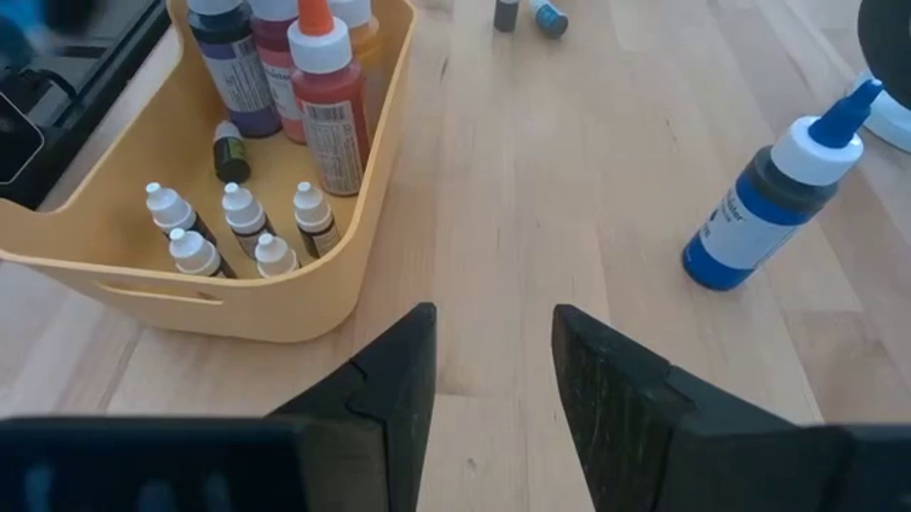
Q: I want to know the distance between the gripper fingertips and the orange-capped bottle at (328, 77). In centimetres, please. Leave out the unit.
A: 15.8
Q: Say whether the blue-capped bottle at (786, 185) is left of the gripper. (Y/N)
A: N
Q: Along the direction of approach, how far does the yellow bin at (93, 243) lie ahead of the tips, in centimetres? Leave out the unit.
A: 10.0
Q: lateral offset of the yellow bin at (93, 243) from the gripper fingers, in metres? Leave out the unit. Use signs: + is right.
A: -0.176
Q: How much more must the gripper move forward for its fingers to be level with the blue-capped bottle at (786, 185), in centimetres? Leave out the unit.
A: 9.3
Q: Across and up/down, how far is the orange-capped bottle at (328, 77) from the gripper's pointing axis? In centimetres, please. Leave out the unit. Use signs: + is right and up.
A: [-7.0, 5.8]
